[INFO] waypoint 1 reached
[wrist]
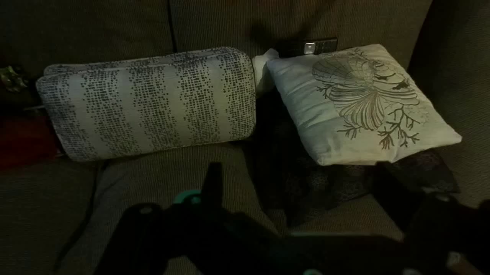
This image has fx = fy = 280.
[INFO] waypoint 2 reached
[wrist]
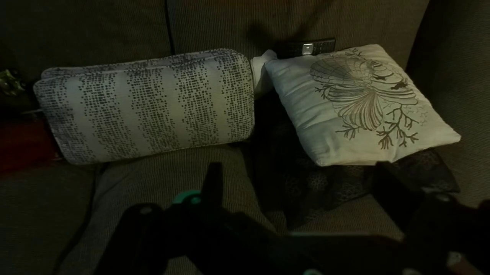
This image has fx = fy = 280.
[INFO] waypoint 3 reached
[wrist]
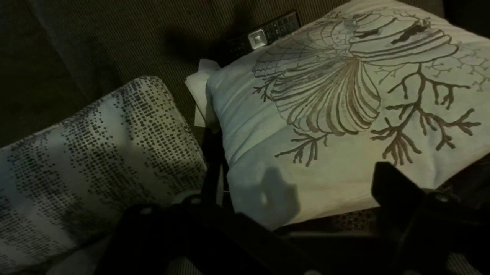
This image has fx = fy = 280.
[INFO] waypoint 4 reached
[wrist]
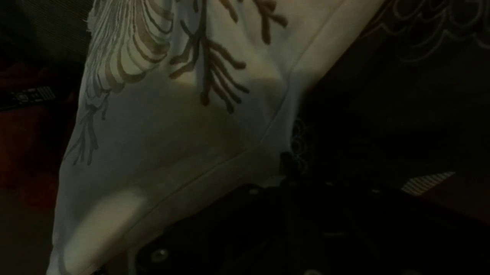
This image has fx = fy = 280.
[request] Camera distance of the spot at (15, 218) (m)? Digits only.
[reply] 0.744
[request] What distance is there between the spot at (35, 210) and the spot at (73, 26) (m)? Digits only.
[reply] 0.513
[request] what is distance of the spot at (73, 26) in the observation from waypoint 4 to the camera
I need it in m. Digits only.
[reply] 0.667
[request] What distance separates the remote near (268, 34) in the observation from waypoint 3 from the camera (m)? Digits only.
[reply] 0.610
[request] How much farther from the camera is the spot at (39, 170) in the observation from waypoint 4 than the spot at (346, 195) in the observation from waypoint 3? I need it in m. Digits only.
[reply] 0.408
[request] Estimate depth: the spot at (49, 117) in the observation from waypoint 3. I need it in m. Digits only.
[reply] 0.686
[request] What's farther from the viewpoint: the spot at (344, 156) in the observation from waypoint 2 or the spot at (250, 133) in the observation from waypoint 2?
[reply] spot at (250, 133) in the observation from waypoint 2
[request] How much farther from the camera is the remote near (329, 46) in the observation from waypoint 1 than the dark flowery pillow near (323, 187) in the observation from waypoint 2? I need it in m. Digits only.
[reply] 0.164
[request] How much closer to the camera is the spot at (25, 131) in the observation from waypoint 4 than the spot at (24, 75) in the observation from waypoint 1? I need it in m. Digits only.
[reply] 0.130
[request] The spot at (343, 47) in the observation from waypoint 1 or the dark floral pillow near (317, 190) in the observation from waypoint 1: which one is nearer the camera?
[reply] dark floral pillow near (317, 190) in the observation from waypoint 1
